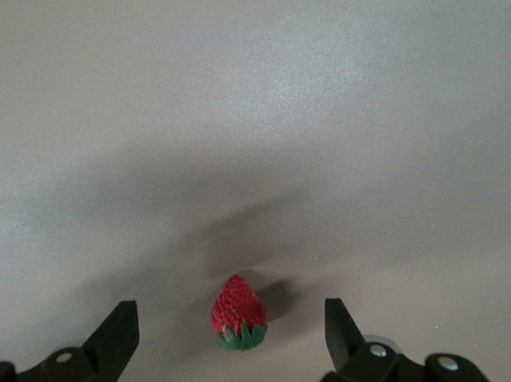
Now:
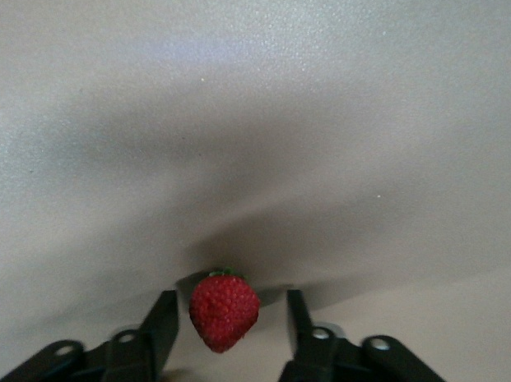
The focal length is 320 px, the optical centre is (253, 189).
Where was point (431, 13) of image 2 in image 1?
[459, 211]
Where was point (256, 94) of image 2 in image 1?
[349, 264]
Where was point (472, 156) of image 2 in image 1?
[497, 294]
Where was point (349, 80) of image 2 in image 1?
[409, 252]
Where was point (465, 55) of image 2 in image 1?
[483, 233]
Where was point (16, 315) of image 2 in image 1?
out of view
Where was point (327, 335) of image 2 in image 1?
on the gripper
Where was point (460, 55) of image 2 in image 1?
[480, 233]
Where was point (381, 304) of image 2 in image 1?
out of view
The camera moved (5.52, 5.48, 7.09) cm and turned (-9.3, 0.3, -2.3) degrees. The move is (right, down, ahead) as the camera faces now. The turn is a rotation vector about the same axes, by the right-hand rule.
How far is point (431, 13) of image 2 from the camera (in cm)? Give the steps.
Same point in image 1: (459, 211)
Lens distortion: small
Corrected for the turn = (459, 211) rotated by (9.3, -0.3, 2.3) degrees = (457, 167)
Disparity in y = 167 − 13 = 154 px
Pixels from centre = 167 − 189 = -22 px
Depth = (focal length × move down − pixels from centre × move ahead) / disparity = (320 × 5.48 − (-22) × 7.09) / 154 = (1753.6 − (-155.98)) / 154 = 1909.58 / 154 = 12.4 cm
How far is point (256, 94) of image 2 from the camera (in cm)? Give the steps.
Same point in image 1: (349, 264)
Lens distortion: small
Corrected for the turn = (349, 264) rotated by (9.3, -0.3, 2.3) degrees = (343, 214)
Disparity in y = 214 − 94 = 120 px
Pixels from centre = 214 − 189 = 25 px
Depth = (focal length × move down − pixels from centre × move ahead) / disparity = (320 × 5.48 − 25 × 7.09) / 120 = (1753.6 − 177.25) / 120 = 1576.35 / 120 = 13.1 cm
